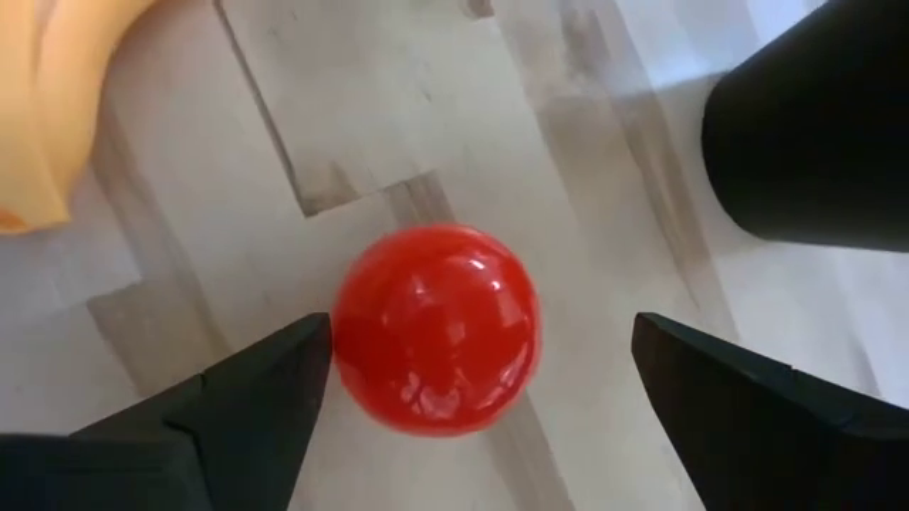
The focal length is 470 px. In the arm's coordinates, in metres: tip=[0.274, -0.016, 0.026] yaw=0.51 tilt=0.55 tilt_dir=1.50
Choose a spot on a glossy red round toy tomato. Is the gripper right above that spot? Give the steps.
Glossy red round toy tomato: pixel (436, 330)
Going straight down, the gripper lands at: (490, 331)
Gap right in the image ≈ -0.013 m
Gap up in the image ≈ 0.001 m
Image right, in the arm's axes = (cos(yaw), sin(yaw)) = (cos(0.51), sin(0.51)) = (0.873, 0.488)
Image up, in the arm's axes = (-sin(yaw), cos(yaw)) = (-0.488, 0.873)
Move = gap right · image right + gap up · image up = -0.013 · (0.873, 0.488) + 0.001 · (-0.488, 0.873) = (-0.012, -0.005) m
Goal = tip + move = (0.274, -0.016) + (-0.012, -0.005) = (0.262, -0.021) m
Length of the move = √((-0.012)² + (-0.005)²) = 0.013 m
Lined up (within 0.02 m)? 0.013 < 0.02, so yes
